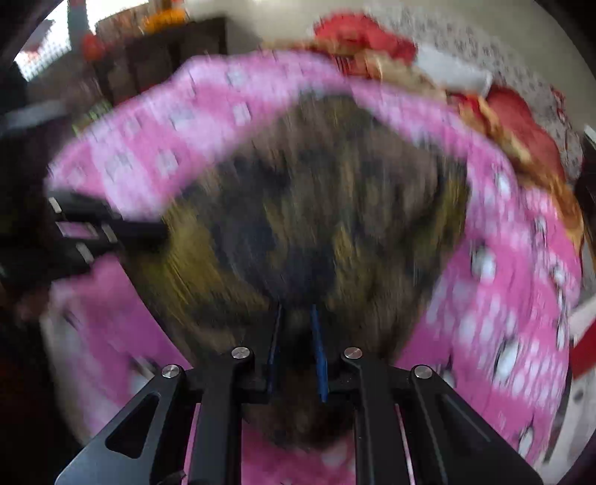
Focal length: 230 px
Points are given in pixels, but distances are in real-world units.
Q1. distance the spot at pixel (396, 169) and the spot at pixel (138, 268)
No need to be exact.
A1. approximately 0.20 meters

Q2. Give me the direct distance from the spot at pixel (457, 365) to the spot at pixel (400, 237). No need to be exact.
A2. approximately 0.12 meters

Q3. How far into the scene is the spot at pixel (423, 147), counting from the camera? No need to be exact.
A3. approximately 0.16 meters

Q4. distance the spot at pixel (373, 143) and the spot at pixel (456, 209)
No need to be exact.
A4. approximately 0.08 meters

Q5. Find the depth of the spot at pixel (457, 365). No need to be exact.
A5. approximately 0.14 meters

